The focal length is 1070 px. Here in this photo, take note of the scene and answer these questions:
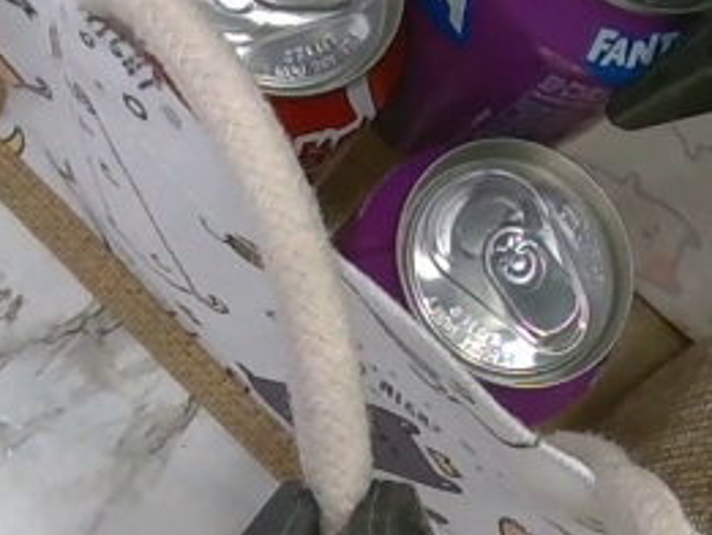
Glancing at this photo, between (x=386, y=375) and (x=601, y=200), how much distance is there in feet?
0.23

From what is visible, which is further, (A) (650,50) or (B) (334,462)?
(A) (650,50)

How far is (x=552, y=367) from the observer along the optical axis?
220mm

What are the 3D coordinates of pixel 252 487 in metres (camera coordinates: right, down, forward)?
(-0.030, 0.064, 0.310)

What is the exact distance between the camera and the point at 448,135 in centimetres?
25.3

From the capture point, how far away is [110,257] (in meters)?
0.30

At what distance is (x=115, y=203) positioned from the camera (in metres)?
0.24

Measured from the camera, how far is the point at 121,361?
1.015ft

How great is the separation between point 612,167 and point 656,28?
0.13 metres

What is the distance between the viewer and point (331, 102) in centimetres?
22.5

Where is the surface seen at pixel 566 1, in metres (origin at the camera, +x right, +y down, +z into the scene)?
(0.039, -0.049, 0.201)

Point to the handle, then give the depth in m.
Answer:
[263,170], 0.145 m

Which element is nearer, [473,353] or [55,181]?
[473,353]

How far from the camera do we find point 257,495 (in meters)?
0.31

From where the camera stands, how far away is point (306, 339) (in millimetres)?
142

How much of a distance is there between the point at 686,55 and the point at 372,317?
0.257 feet

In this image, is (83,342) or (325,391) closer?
(325,391)

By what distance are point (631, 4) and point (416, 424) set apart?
8.7 cm
